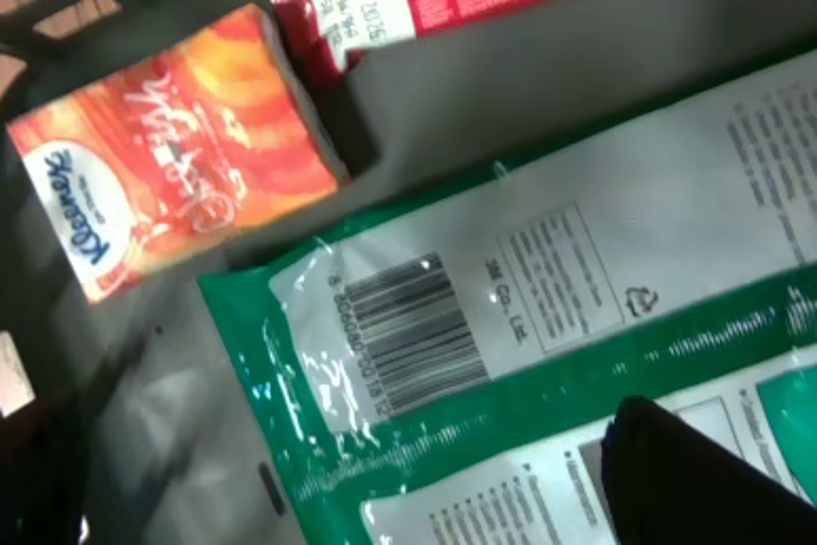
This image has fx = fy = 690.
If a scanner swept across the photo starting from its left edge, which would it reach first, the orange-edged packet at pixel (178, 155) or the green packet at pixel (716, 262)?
The orange-edged packet.
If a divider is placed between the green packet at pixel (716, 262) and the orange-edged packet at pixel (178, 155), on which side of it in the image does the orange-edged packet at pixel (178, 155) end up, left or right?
Left.
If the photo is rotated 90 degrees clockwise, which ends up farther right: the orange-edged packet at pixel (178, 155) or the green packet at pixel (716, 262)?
The orange-edged packet.
